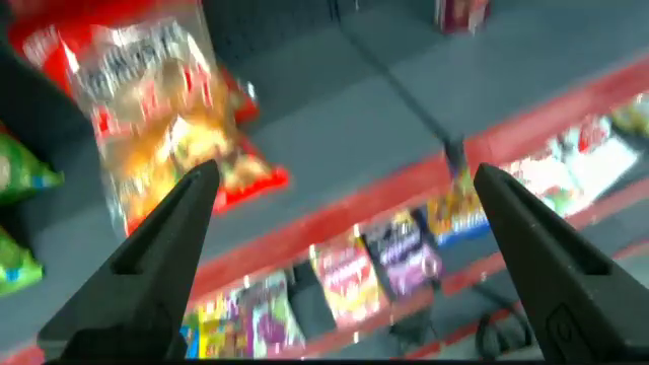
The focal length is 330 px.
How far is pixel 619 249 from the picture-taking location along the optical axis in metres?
0.973

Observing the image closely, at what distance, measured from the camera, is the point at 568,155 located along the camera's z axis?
69.2cm

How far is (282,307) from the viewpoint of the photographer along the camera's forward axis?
26.07 inches

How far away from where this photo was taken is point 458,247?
2.195 feet

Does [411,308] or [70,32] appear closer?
[70,32]

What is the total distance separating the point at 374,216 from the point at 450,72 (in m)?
0.188

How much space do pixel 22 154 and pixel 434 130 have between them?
502 millimetres

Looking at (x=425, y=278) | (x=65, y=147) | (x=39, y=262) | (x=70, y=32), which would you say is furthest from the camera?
(x=425, y=278)

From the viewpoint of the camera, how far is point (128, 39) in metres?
0.309

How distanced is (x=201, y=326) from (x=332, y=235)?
510 millimetres

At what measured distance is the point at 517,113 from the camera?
1.038 ft

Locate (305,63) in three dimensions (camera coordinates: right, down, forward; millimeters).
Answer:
(-28, -173, 450)

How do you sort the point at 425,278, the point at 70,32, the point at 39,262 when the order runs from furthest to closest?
the point at 425,278 → the point at 39,262 → the point at 70,32

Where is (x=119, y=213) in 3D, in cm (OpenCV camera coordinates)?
(-21.1, 2.3, 33.4)

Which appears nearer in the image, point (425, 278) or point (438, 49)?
point (438, 49)

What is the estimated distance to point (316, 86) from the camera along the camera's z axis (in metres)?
0.417

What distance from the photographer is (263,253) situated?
0.319 meters

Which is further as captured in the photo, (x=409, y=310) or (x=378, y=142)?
(x=409, y=310)

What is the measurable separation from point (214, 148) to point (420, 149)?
7.75 inches

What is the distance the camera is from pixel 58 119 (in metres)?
0.460

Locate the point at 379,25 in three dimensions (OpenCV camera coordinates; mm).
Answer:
(73, -228, 456)

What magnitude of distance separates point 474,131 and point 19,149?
0.541 metres

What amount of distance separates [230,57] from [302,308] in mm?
488
